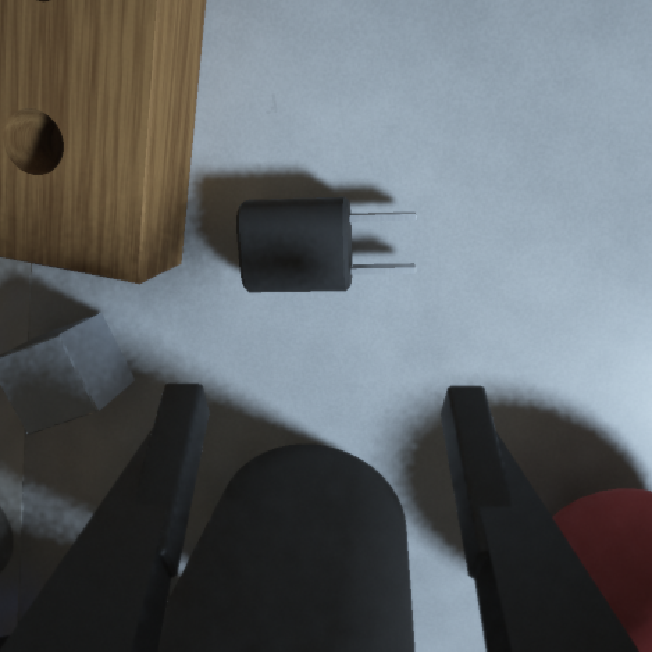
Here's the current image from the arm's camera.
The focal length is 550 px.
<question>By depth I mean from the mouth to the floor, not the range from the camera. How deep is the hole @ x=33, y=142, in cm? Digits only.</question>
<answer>1.8</answer>
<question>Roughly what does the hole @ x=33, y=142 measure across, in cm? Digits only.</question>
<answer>1.4</answer>
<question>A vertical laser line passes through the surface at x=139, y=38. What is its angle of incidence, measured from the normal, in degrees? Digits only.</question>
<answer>0</answer>
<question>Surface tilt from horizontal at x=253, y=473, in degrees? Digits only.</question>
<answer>89</answer>
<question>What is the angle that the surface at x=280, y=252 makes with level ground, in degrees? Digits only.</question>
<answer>0</answer>
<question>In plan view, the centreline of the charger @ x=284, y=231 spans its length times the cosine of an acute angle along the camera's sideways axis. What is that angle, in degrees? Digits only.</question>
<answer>2</answer>
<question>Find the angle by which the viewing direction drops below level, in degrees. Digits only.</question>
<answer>72</answer>
